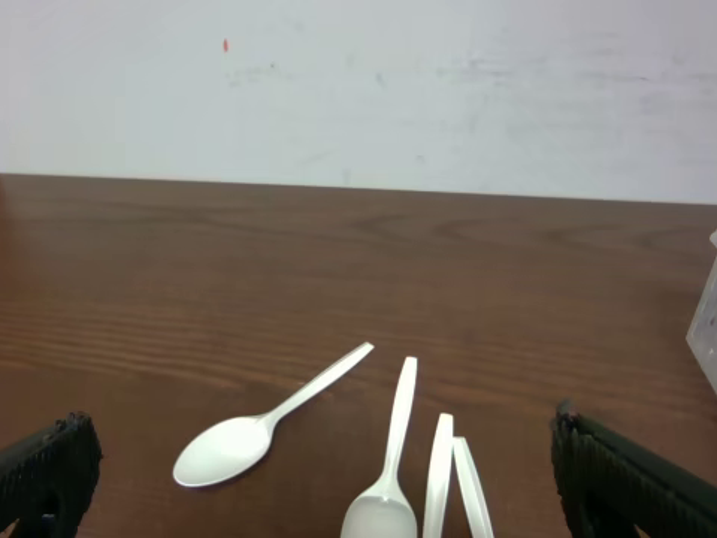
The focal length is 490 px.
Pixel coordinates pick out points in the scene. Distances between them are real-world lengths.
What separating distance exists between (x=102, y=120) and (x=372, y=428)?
52.5 centimetres

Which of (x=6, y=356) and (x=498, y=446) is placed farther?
(x=6, y=356)

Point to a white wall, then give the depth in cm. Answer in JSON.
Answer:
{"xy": [362, 81], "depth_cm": 54.6}

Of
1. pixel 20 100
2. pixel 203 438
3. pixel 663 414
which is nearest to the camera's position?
pixel 203 438

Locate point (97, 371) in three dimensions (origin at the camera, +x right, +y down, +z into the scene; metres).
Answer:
(-0.186, 0.073, 0.332)

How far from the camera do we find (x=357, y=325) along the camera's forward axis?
390mm

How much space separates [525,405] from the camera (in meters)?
0.327

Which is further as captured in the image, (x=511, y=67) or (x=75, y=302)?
(x=511, y=67)

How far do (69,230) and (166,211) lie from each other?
10.5 centimetres

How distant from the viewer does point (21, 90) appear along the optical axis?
57.4 centimetres

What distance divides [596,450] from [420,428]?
23.2 cm

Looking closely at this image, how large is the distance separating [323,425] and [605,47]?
477mm

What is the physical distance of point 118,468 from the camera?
0.880ft

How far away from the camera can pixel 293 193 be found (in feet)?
1.980

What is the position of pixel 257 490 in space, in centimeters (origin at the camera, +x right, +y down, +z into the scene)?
(-5.6, 12.3, 26.4)

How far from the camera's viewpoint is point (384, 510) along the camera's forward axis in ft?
0.832

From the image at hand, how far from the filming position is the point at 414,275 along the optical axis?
45.3 cm

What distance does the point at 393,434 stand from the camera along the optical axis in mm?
301
